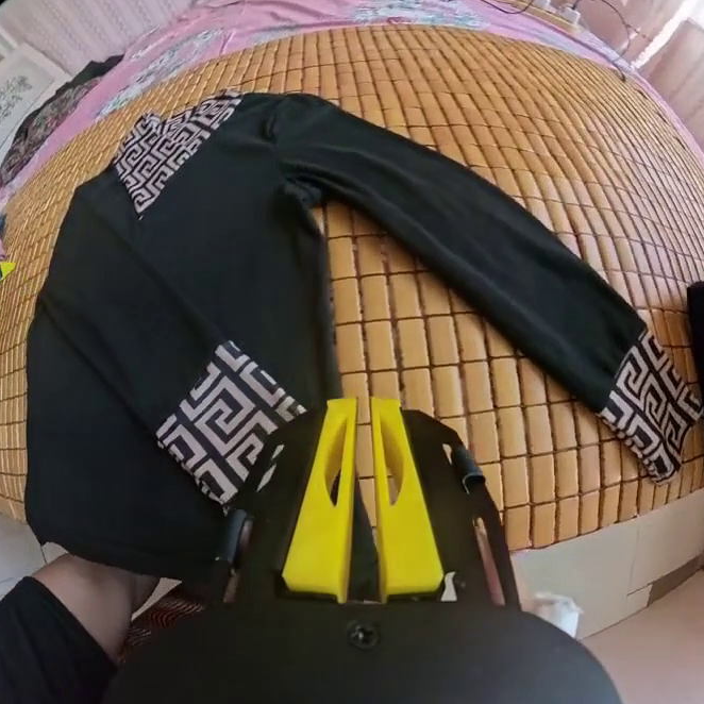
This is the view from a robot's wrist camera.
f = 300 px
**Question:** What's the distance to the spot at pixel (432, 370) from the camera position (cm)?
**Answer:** 21.8 cm

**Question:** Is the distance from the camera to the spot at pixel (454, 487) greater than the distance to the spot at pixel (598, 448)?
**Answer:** no

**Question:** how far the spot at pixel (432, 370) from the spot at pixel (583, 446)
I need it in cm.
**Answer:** 14.5 cm

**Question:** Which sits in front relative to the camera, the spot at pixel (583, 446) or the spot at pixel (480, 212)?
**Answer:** the spot at pixel (583, 446)

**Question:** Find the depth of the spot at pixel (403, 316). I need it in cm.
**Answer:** 22.9 cm

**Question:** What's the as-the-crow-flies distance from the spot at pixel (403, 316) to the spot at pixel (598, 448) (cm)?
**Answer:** 19.8 cm

